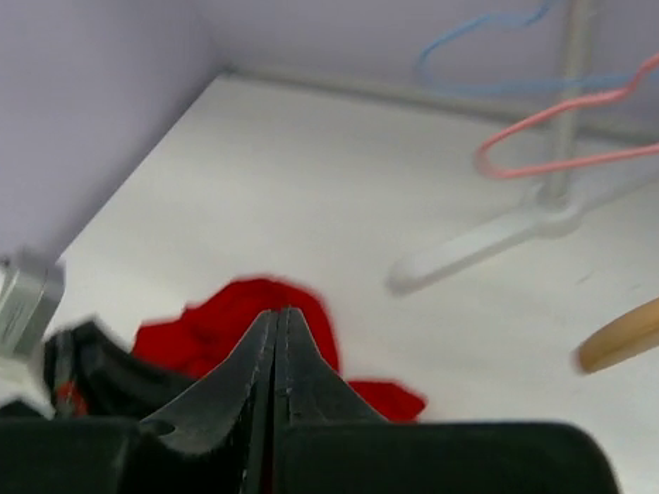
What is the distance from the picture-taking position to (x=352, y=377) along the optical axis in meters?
0.56

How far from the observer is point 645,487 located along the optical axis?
44.7cm

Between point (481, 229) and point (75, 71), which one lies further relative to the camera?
point (75, 71)

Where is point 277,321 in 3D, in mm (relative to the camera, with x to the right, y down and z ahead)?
(-13, 18, 132)

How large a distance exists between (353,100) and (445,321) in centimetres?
39.0

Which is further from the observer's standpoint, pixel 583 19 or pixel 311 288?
pixel 311 288

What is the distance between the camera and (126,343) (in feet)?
2.17

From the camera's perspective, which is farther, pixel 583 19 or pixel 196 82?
pixel 196 82

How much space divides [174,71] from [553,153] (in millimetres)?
638

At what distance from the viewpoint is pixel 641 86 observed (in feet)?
2.06

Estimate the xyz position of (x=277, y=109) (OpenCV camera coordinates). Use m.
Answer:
(-0.081, -0.213, 0.861)

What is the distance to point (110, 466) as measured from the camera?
0.03 metres

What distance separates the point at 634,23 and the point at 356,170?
0.34 metres

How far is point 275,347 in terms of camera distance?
0.364 feet

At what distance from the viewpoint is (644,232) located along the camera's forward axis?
57.9 cm

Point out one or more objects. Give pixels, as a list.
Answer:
- t-shirt [242, 316]

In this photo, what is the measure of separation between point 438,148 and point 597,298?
274 mm

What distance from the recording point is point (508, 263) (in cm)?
59.8
